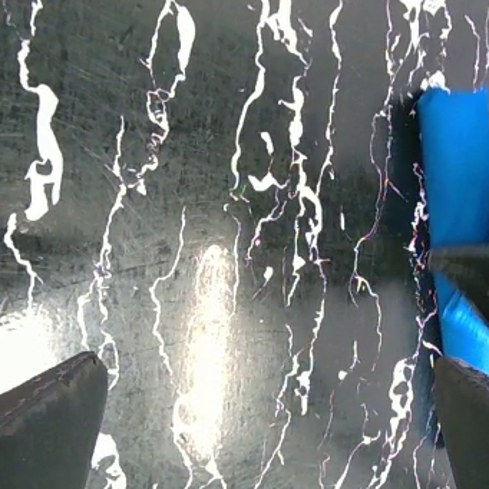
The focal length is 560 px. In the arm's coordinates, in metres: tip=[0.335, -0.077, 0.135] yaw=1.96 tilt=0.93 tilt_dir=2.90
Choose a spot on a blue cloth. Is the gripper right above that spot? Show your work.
Blue cloth: at (471, 210)
Where the gripper would land: (99, 297)
Error right in the image: about 0.227 m
Error up in the image: about 0.039 m
Image right, in the arm's axes = (cos(yaw), sin(yaw)) = (cos(1.96), sin(1.96)) = (-0.379, 0.925)
Image up, in the arm's axes = (-sin(yaw), cos(yaw)) = (-0.925, -0.379)
Move = error right * image right + error up * image up = 0.227 * (-0.379, 0.925) + 0.039 * (-0.925, -0.379) = (-0.122, 0.195) m
Target = tip + move = (0.335, -0.077) + (-0.122, 0.195) = (0.213, 0.118) m
Length of the move = sqrt((-0.122)^2 + 0.195^2) = 0.230 m
Lined up (within 0.02 m)? 0.230 >= 0.02, so no
